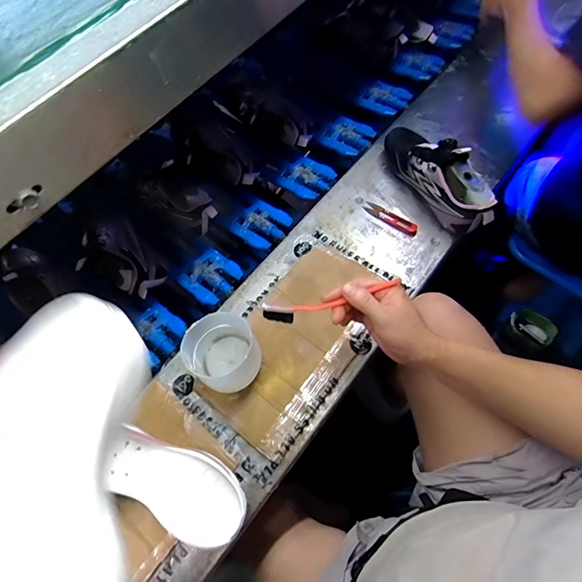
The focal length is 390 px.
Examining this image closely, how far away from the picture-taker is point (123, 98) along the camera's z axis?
13.66 inches

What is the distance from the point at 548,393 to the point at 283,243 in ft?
1.43

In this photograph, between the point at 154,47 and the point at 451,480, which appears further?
the point at 451,480

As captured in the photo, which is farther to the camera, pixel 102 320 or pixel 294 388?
pixel 294 388

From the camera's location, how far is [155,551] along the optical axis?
477 millimetres

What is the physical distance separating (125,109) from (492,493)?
0.59m

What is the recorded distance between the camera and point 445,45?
95.5 centimetres

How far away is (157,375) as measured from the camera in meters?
0.57

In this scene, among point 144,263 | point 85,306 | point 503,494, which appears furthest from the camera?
point 144,263

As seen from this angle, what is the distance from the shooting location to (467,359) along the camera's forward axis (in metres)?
0.44

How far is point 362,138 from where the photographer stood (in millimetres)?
800

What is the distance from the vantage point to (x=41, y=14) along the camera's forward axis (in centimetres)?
35.7

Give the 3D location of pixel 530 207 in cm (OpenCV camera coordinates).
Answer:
(50.5, -17.6, 81.3)

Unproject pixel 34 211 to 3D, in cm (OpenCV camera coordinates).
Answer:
(-22.3, -6.9, 33.5)

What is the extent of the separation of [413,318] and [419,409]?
0.19 meters

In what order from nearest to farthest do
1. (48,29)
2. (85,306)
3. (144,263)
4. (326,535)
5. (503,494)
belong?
(85,306) → (48,29) → (503,494) → (326,535) → (144,263)

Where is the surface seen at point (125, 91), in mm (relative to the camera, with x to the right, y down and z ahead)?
(-148, -178, 345)

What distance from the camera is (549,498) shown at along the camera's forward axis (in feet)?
1.50

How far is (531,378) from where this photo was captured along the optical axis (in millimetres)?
431

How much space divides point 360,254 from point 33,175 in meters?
0.46

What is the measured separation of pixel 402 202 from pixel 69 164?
0.52 m

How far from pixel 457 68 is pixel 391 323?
680mm
